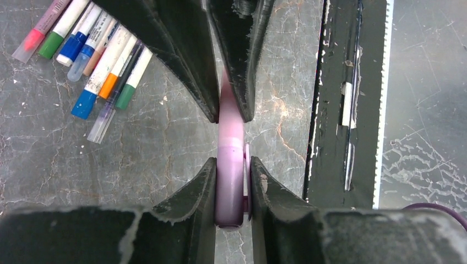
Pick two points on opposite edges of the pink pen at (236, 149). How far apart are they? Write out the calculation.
Real size: about 1.7 cm
Opposite edges: (217, 149), (247, 150)
Size in the image = sqrt((247 - 217)^2 + (150 - 149)^2) = 30 px
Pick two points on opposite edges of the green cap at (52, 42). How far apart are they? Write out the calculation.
Real size: about 3.0 cm
Opposite edges: (43, 56), (58, 34)
Size in the image = sqrt((58 - 43)^2 + (56 - 34)^2) = 27 px
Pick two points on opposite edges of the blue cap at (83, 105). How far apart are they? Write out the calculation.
Real size: about 3.0 cm
Opposite edges: (78, 116), (90, 92)
Size in the image = sqrt((90 - 78)^2 + (116 - 92)^2) = 27 px
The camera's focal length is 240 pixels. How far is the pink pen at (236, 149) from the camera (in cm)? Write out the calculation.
Depth = focal length * real size / size in the image = 240 * 1.7 / 30 = 13.6 cm
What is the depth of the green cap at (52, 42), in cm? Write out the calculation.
Depth = focal length * real size / size in the image = 240 * 3.0 / 27 = 26.7 cm
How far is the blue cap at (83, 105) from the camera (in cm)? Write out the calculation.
Depth = focal length * real size / size in the image = 240 * 3.0 / 27 = 26.7 cm
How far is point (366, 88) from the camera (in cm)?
38.1
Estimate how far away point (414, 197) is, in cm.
38.9
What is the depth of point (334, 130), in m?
0.363
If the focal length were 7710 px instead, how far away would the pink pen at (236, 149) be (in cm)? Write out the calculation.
Depth = focal length * real size / size in the image = 7710 * 1.7 / 30 = 436.9 cm
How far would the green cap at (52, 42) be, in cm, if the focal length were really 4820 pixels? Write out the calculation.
Depth = focal length * real size / size in the image = 4820 * 3.0 / 27 = 535.6 cm
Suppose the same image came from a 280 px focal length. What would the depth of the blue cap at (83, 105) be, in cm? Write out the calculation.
Depth = focal length * real size / size in the image = 280 * 3.0 / 27 = 31.1 cm
